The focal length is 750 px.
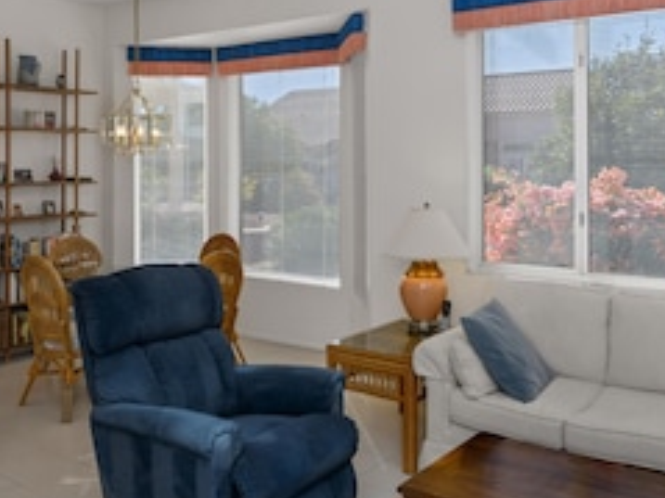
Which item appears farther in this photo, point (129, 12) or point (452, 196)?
point (129, 12)

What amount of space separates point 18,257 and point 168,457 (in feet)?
12.0

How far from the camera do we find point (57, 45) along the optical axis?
6.19 metres

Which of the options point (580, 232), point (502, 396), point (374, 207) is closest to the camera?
point (502, 396)

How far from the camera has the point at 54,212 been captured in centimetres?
613

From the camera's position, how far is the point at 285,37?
5.81 m

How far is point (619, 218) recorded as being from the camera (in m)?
4.01

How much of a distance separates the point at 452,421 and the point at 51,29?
15.3 feet

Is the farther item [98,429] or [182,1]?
[182,1]

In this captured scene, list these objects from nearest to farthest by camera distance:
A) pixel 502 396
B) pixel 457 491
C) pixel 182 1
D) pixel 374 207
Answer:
pixel 457 491
pixel 502 396
pixel 374 207
pixel 182 1

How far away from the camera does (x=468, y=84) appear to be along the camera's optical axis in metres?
4.41

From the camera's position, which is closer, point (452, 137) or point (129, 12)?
point (452, 137)

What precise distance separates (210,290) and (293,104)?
111 inches

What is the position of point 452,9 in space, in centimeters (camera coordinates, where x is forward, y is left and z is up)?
(439, -72, 144)

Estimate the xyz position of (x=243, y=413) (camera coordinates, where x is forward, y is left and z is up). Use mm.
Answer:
(3381, 388, -712)

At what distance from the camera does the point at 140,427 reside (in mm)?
2749

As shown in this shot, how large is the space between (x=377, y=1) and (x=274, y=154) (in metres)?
1.78

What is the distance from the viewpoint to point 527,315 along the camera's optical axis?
380 centimetres

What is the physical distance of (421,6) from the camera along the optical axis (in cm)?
455

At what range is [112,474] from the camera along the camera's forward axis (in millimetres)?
2949

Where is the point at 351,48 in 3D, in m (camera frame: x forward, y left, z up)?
(4.91, -0.14, 1.34)

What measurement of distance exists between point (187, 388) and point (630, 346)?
2019 mm

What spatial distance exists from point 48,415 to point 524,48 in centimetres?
354
